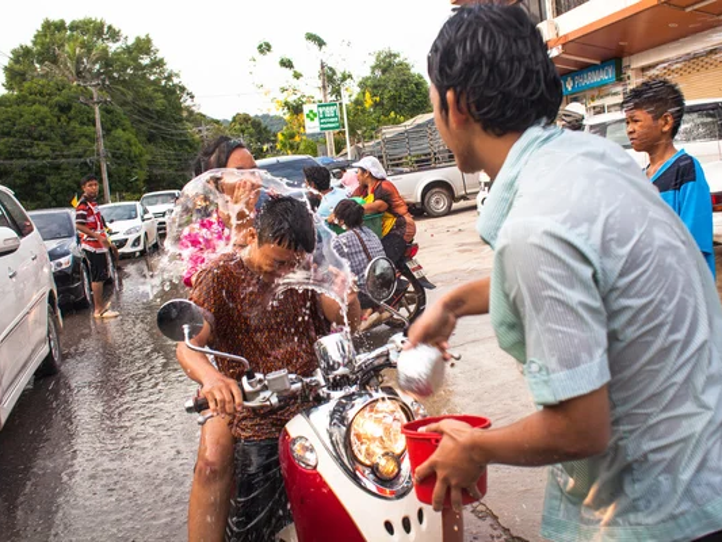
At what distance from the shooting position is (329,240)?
2733mm

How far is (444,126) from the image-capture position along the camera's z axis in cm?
131

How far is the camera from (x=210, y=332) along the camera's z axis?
2429mm

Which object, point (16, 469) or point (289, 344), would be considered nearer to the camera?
point (289, 344)

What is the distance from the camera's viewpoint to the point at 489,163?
4.24ft

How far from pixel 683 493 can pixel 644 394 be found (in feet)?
0.60

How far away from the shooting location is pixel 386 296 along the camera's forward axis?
2.22 metres

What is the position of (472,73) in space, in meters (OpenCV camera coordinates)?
(0.20, -0.35, 1.21)

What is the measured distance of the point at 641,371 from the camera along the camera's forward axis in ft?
3.73

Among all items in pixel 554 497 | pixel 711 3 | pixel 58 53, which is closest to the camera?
pixel 554 497

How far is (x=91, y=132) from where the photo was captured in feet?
127

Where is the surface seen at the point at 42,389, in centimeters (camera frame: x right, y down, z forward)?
(-306, 114, 651)

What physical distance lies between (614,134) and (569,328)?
910cm

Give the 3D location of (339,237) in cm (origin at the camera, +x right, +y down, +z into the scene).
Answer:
(-19, -29, 594)

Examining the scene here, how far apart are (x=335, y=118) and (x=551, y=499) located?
2792cm

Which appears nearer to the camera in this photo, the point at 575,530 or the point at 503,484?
the point at 575,530

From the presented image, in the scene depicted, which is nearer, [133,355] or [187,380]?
[187,380]

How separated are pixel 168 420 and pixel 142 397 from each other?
0.81m

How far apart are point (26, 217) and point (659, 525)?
702 centimetres

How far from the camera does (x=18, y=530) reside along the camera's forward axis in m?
3.70

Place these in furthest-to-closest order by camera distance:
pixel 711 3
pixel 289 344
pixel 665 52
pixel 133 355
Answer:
pixel 665 52 → pixel 711 3 → pixel 133 355 → pixel 289 344

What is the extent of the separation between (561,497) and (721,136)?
8.33 meters

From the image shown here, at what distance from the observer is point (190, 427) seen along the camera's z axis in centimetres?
503
